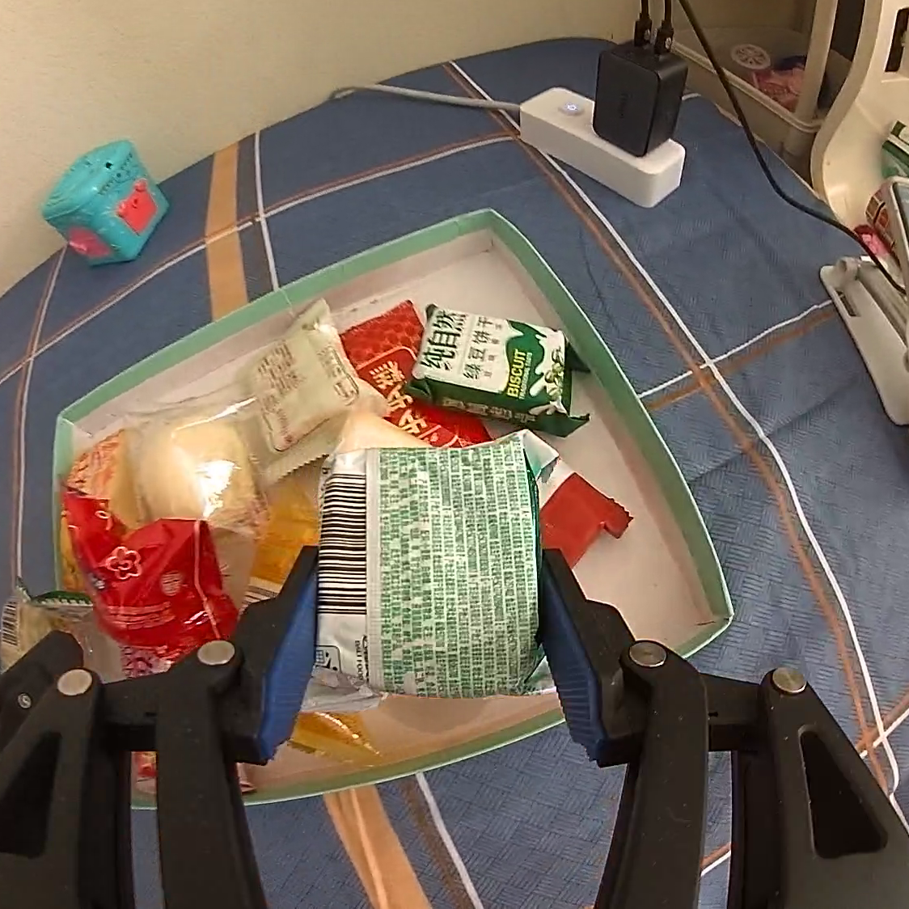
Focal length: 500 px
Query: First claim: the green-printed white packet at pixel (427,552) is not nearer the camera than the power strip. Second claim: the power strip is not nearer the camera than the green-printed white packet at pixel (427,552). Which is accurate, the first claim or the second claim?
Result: the second claim
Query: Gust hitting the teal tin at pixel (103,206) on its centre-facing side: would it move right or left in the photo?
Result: left
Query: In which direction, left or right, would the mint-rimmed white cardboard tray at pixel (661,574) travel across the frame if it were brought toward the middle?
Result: left
